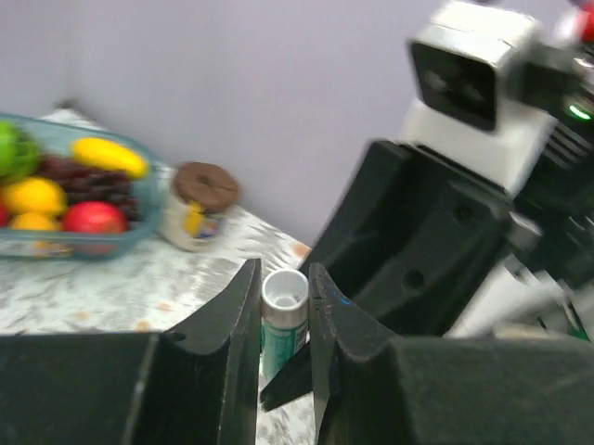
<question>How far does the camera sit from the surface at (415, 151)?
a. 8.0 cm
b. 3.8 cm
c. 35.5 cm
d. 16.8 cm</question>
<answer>d</answer>
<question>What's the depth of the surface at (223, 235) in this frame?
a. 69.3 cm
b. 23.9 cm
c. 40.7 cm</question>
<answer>a</answer>
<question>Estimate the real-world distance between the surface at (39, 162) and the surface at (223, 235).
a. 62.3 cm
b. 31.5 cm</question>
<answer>b</answer>
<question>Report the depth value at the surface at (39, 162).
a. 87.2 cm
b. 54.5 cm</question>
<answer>b</answer>
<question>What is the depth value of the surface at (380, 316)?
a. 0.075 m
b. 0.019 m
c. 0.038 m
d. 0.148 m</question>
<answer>d</answer>
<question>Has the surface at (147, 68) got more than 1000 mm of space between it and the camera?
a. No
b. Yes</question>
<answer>a</answer>
